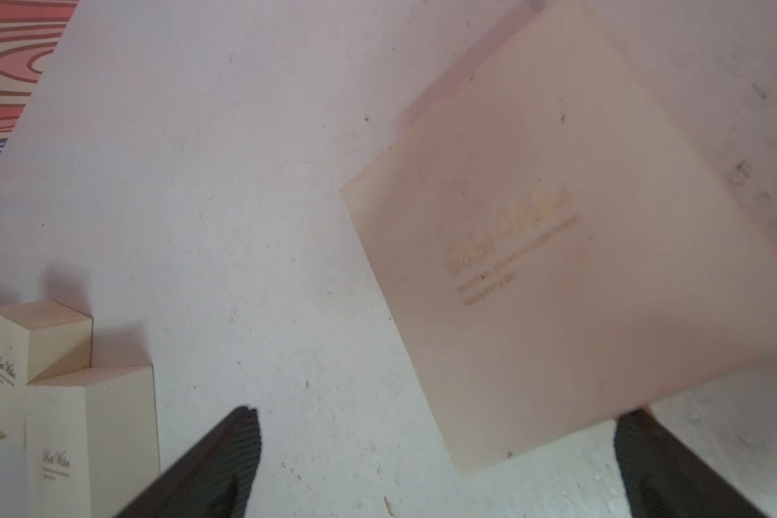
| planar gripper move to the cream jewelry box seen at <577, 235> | Right by 3.5 cm; up by 3.8 cm. |
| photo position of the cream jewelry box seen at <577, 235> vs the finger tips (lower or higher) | Higher. |
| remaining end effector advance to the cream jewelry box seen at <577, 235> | 2.3 cm. |
